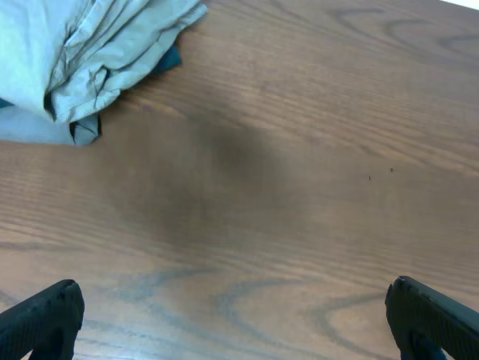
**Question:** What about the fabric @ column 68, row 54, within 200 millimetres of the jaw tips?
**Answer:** no

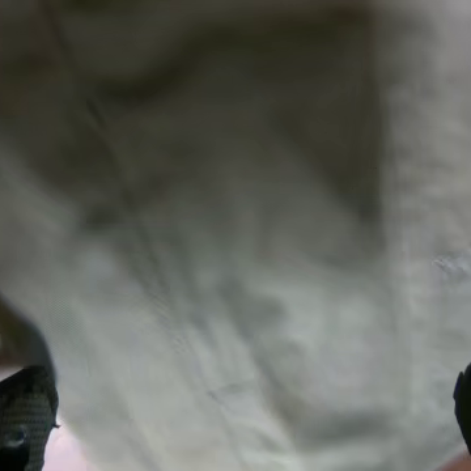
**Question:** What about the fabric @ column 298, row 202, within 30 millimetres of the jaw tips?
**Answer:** no

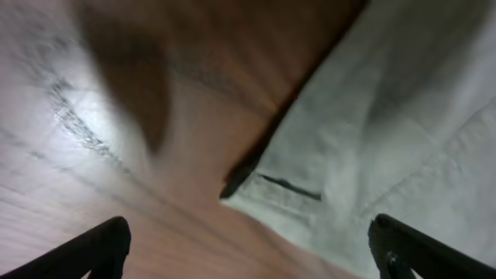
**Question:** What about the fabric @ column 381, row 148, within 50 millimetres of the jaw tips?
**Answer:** no

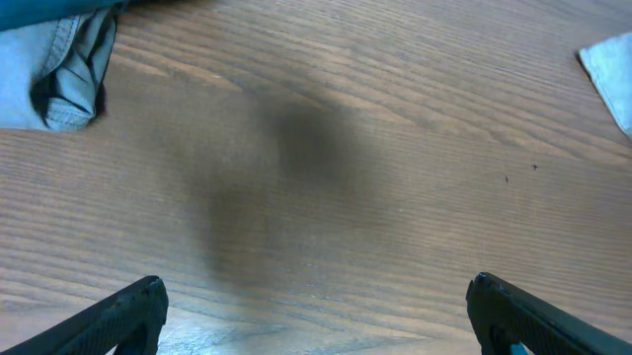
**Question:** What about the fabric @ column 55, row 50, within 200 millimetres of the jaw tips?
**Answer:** no

